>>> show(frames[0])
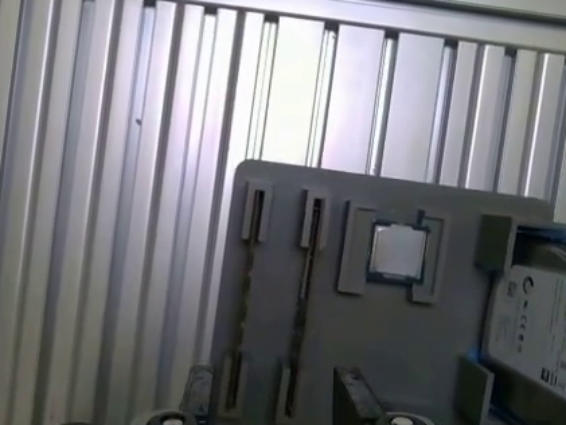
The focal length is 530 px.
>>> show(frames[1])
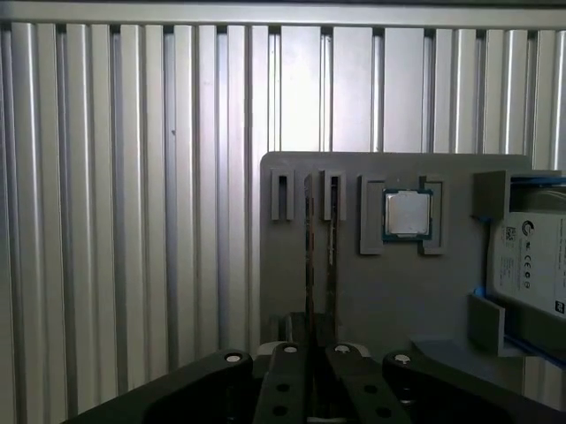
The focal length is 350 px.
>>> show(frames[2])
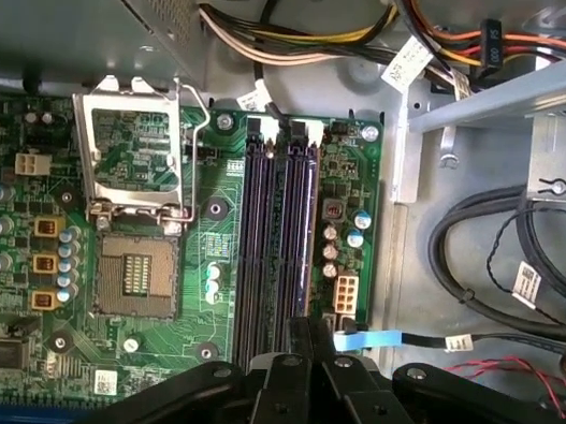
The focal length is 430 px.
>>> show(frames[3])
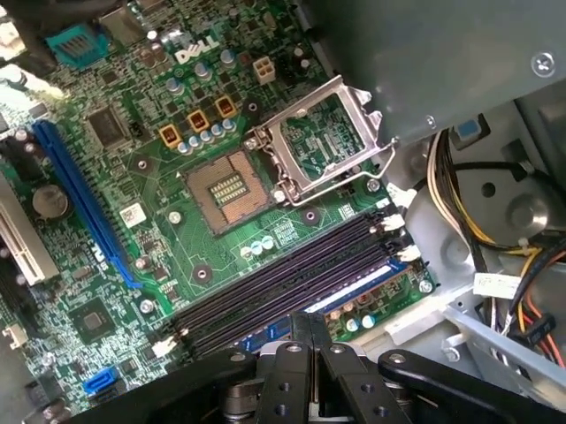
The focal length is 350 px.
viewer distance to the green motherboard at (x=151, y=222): 21 cm.
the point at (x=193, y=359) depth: 20 cm.
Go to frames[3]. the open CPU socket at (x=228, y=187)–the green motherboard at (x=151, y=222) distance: 5 cm.
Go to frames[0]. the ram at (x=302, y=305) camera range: 34 cm.
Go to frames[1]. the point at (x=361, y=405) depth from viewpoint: 8 cm.
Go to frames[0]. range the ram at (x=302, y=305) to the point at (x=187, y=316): 8 cm.
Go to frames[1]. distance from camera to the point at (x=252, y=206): 27 cm.
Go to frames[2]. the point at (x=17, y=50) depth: 16 cm.
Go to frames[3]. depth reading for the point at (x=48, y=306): 21 cm.
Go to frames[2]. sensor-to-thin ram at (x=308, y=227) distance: 20 cm.
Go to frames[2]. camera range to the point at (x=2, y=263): 21 cm.
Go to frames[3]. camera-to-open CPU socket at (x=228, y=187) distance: 21 cm.
